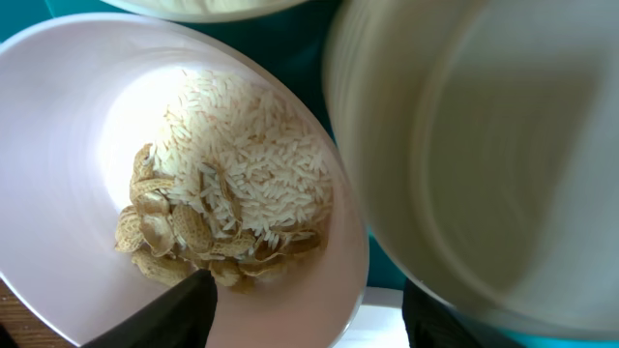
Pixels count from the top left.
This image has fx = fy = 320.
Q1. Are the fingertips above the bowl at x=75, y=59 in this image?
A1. no

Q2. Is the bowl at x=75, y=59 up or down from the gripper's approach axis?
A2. up

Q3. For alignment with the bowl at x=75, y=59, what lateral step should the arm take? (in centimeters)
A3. left 6.4

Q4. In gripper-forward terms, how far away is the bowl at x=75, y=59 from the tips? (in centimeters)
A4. 2.0

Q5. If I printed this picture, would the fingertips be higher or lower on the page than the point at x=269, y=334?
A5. higher

